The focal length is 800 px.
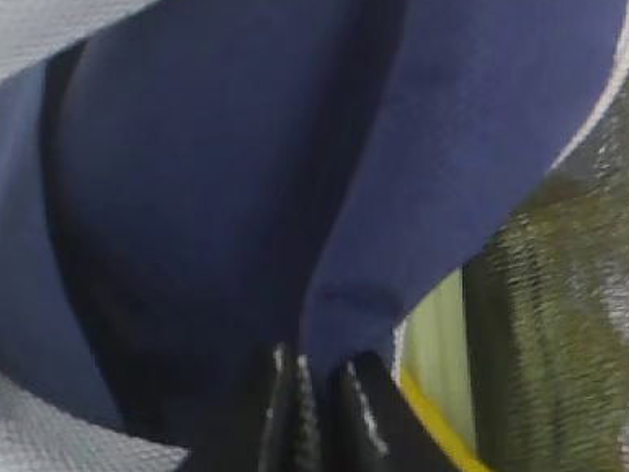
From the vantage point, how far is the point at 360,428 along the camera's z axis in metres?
0.098

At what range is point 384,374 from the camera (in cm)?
10.7

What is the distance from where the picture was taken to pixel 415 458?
0.088m

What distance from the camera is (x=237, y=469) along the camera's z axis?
85 millimetres

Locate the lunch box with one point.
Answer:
(438, 347)
